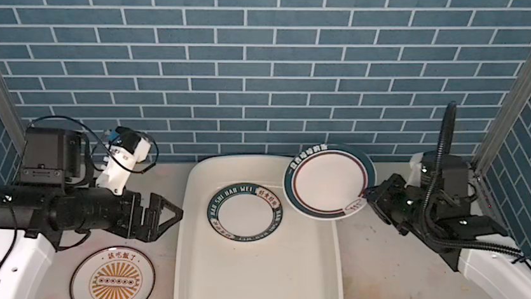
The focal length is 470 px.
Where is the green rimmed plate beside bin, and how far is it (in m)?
(243, 212), 1.122 m
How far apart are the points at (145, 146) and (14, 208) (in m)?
0.21
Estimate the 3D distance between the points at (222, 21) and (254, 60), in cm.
11.2
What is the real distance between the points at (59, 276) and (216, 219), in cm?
36.7
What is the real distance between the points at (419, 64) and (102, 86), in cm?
72.2
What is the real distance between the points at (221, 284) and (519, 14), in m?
0.83
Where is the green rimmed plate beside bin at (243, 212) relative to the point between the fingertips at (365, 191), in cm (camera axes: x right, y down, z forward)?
-22.8, 4.2, 23.7
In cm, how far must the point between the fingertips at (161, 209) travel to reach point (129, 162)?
10.9
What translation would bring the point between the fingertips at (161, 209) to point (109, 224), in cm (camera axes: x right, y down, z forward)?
-5.4, 1.9, -10.0
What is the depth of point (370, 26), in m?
0.97
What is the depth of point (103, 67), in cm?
105.2
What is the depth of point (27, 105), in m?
1.13
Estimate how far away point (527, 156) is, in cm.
108.8
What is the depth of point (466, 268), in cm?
61.5
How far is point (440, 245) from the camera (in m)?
0.64
